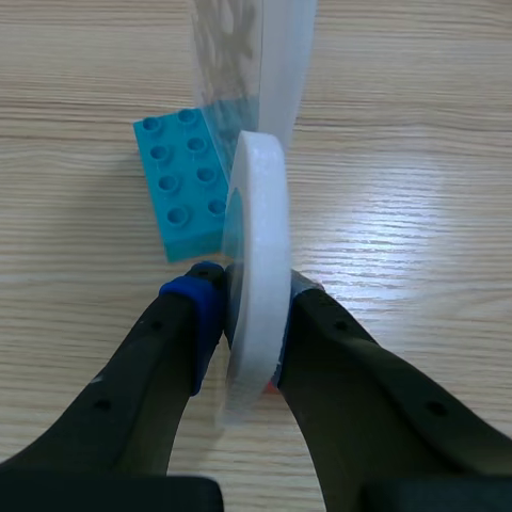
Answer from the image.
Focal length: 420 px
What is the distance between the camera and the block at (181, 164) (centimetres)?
Somewhere near 17.4 cm.
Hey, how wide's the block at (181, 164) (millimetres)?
31 mm wide.
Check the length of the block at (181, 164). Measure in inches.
around 2.5 in
